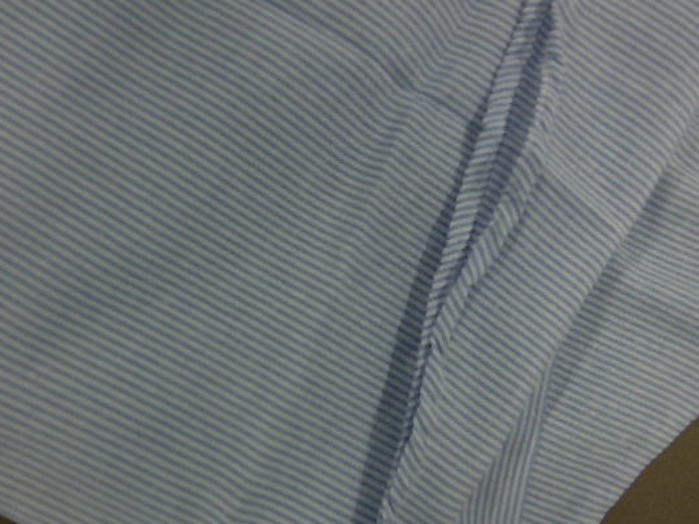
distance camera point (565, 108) 18.8 centimeters
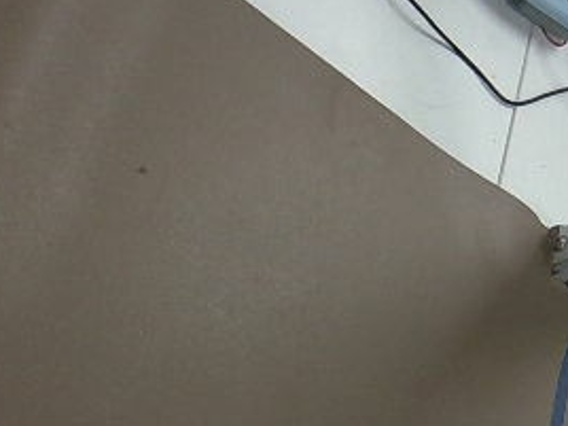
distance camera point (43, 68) 43.0 centimeters
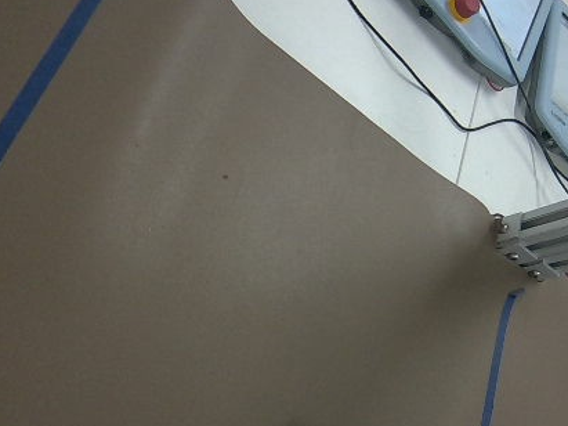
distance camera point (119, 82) 39.4 centimeters
